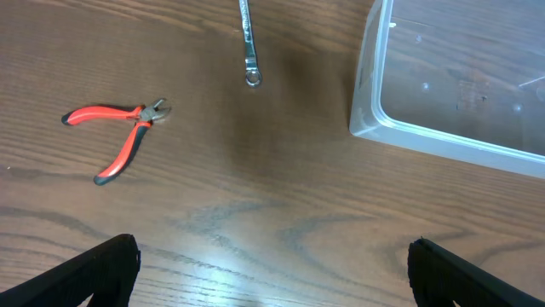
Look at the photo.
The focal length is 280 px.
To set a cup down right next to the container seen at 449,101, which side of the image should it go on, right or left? right
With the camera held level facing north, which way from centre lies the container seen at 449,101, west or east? east
